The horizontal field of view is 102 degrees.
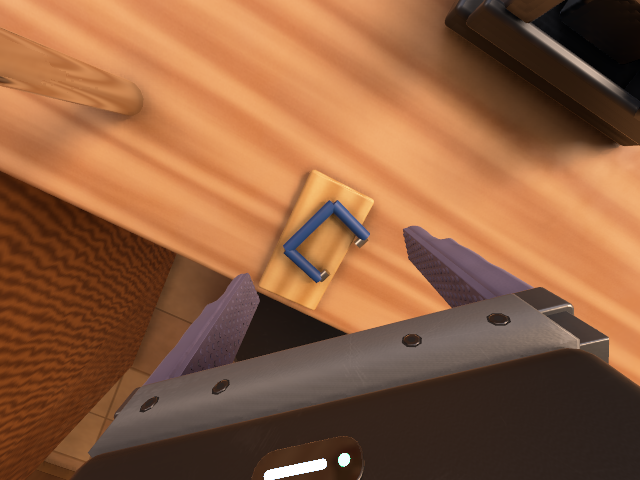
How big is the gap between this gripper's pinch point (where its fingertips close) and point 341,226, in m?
0.05

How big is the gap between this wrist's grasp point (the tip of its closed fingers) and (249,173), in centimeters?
10.7

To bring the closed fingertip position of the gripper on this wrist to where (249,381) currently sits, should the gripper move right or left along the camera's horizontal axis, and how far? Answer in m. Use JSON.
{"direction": "left", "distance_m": 0.024}

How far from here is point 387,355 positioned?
0.202 ft

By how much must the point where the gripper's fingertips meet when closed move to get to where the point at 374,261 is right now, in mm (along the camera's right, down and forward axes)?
(45, 2, 60)

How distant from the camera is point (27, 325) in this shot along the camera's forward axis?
1.658 feet

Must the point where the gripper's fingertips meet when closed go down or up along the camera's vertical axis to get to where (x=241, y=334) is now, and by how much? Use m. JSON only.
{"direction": "down", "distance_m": 0.036}

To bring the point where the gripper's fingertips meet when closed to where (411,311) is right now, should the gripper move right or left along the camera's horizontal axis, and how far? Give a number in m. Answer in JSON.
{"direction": "right", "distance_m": 0.085}

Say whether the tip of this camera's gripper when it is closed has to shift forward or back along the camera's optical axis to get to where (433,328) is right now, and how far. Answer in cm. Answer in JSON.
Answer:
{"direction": "back", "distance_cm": 11.9}

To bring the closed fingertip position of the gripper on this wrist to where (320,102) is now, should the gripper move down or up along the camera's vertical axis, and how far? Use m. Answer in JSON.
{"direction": "up", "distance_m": 0.127}

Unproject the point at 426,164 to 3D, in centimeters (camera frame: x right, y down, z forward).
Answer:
(8.9, -6.3, 21.9)

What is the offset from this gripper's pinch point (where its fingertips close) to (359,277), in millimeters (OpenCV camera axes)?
(32, 17, 65)

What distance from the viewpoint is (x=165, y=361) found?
0.11 metres

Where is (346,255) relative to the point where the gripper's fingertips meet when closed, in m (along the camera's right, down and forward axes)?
(0.019, -0.004, 0.059)

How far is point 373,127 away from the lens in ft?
0.69

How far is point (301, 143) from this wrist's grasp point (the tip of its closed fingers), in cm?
10.5

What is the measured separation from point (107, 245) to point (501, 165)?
773 mm

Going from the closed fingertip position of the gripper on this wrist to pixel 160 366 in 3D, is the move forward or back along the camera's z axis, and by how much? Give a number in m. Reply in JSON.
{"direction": "back", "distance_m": 0.080}

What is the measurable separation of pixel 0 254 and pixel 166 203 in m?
0.38

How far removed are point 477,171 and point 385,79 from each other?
10.7 centimetres
